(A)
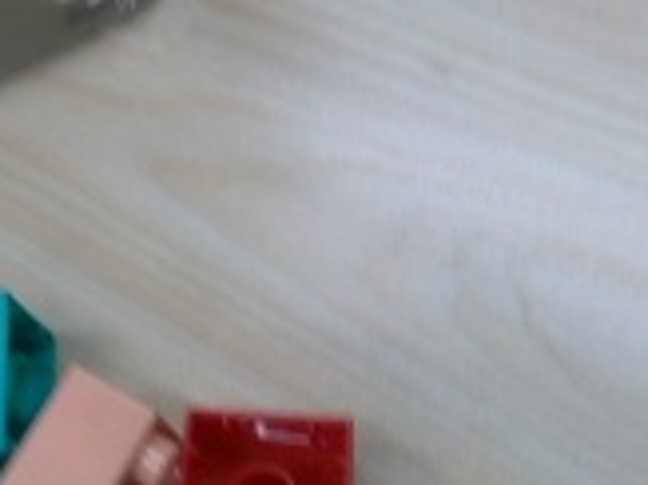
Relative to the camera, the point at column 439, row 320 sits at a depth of 195mm.
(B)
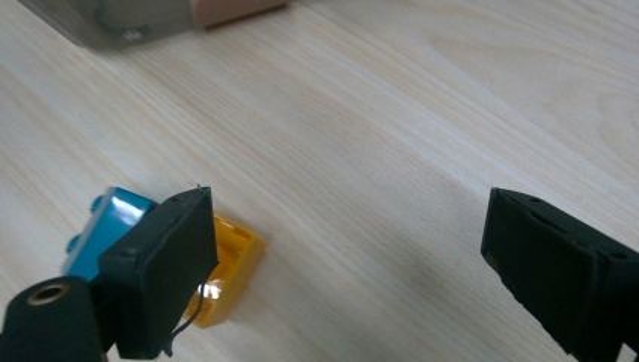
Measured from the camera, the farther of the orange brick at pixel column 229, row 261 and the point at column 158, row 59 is the point at column 158, row 59.
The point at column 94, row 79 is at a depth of 155mm.
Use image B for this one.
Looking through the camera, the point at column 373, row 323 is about 115mm away.
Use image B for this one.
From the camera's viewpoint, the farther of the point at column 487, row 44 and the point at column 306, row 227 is the point at column 487, row 44.
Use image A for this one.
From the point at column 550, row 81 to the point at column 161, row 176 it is 99mm.
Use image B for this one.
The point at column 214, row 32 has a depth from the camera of 160mm.
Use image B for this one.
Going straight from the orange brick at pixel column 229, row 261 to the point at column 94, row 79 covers 120mm.
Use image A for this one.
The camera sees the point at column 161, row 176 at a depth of 211mm.
